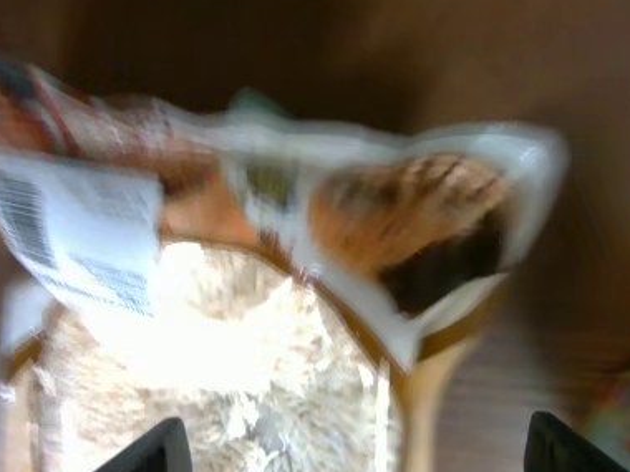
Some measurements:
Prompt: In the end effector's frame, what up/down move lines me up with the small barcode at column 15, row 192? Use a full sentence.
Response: In the gripper frame, the vertical correction needed to align with the small barcode at column 15, row 192 is 29 mm up.

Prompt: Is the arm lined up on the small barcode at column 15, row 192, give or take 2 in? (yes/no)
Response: no

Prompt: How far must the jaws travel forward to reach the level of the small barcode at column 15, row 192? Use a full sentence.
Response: The gripper's remaining advance to be level with the small barcode at column 15, row 192 is 50 mm.

